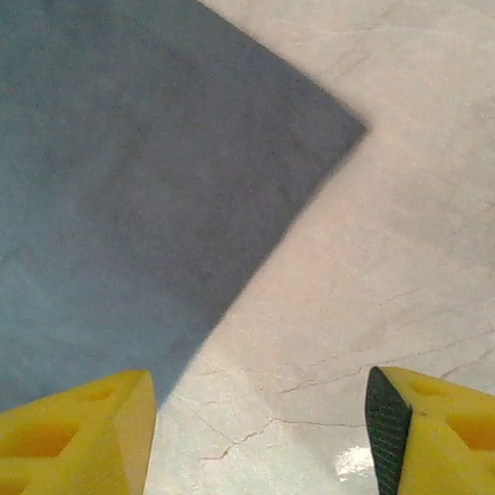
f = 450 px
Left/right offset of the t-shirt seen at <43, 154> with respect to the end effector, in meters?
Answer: 0.135 meters left
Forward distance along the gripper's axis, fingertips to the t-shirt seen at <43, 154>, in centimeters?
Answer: approx. 20.4 centimeters
